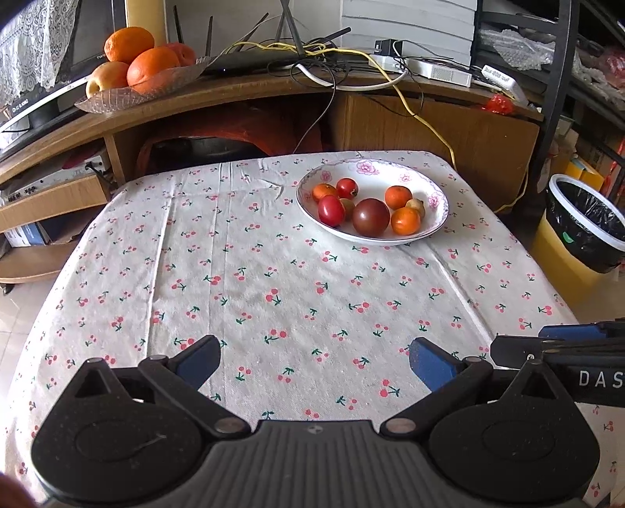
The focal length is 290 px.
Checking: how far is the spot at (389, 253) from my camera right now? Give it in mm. Approximately 307 millimetres.
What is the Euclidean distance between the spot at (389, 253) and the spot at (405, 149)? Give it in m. The distance is about 0.273 metres.
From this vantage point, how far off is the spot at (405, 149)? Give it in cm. Estimated at 47.4 centimetres.
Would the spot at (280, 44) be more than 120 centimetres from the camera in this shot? No
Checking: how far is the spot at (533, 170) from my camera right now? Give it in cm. Looks like 52.6 centimetres.
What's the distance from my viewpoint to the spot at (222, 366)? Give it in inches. Somewhere near 8.5 inches.
